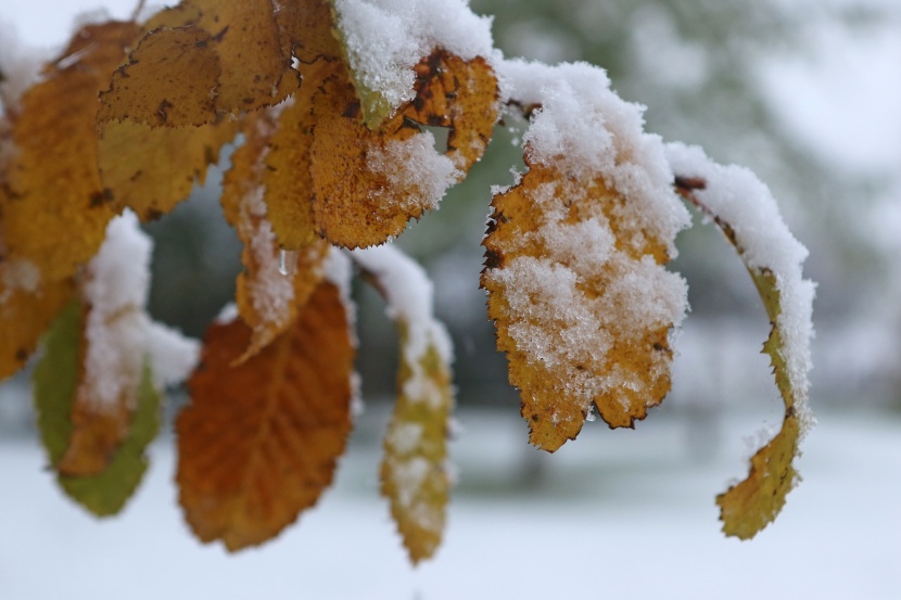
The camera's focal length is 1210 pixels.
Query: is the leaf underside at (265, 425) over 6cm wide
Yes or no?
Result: No
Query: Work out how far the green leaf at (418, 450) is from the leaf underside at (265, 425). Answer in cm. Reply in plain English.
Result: The estimated distance from the leaf underside at (265, 425) to the green leaf at (418, 450) is 3.7cm.
